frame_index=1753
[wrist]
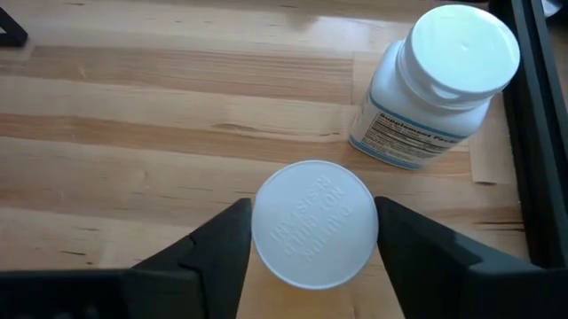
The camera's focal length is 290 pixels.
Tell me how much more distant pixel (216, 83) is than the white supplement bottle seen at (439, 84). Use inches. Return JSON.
{"result_in": 3.7}
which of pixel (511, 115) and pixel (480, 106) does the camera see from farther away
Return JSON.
{"result": "pixel (511, 115)"}
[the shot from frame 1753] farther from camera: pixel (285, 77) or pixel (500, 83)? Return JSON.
{"result": "pixel (285, 77)"}
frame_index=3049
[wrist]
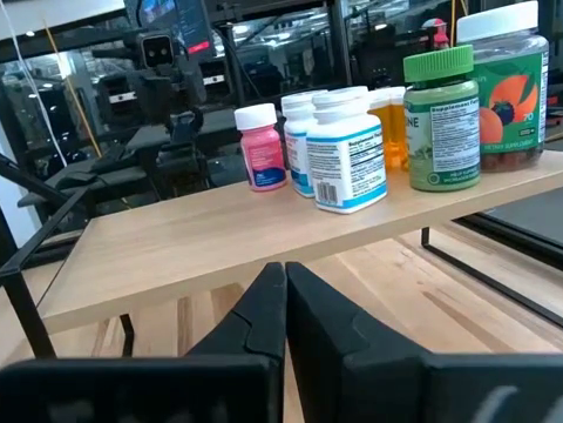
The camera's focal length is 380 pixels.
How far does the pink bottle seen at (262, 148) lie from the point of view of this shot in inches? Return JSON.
{"result_in": 14.1}
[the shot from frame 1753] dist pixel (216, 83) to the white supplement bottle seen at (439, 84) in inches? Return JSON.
{"result_in": 5.5}
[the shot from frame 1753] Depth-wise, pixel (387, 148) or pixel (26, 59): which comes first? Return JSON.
{"result": "pixel (387, 148)"}
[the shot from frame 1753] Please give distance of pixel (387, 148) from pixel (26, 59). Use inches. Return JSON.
{"result_in": 9.9}
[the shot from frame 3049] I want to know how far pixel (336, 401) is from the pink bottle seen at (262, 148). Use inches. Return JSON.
{"result_in": 12.2}
